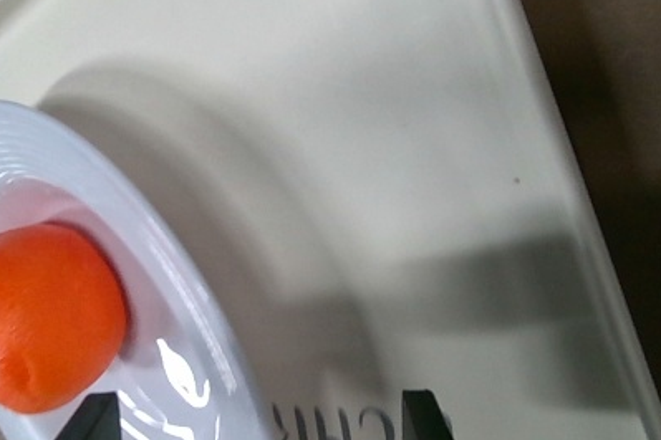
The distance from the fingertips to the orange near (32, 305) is 12.1 centimeters.
